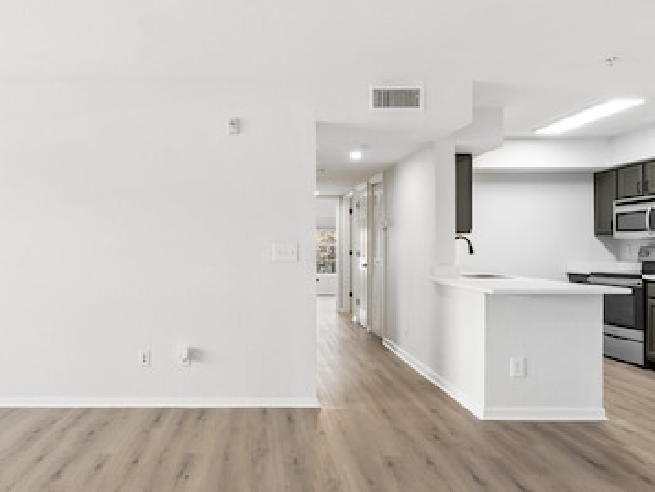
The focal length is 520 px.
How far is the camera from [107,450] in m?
2.86

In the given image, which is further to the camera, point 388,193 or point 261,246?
point 388,193

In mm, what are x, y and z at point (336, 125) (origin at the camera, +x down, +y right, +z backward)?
(-933, 47, -4094)

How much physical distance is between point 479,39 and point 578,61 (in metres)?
0.87

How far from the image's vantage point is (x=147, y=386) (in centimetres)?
372

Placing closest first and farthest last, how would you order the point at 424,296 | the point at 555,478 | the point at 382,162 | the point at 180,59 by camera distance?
the point at 555,478
the point at 180,59
the point at 424,296
the point at 382,162

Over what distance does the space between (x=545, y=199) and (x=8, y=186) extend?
19.3 ft

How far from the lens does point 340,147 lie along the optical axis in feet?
16.3

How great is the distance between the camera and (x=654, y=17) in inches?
122

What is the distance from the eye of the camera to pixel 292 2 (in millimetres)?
2689

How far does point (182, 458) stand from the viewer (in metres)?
2.81

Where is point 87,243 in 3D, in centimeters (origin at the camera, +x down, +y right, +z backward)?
(-2, -180, -369)

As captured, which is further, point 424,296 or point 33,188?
point 424,296

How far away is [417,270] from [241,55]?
2.78m

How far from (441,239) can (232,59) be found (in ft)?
8.11

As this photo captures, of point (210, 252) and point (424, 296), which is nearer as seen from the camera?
point (210, 252)

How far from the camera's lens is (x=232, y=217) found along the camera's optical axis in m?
3.83

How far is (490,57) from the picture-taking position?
3.61 meters

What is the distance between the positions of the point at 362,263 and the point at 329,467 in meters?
5.23

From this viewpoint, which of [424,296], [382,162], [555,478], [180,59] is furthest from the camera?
[382,162]

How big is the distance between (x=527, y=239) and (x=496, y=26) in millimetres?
4050

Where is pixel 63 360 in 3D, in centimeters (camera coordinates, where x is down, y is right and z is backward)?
(85, -197, -365)

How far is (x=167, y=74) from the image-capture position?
3648 millimetres
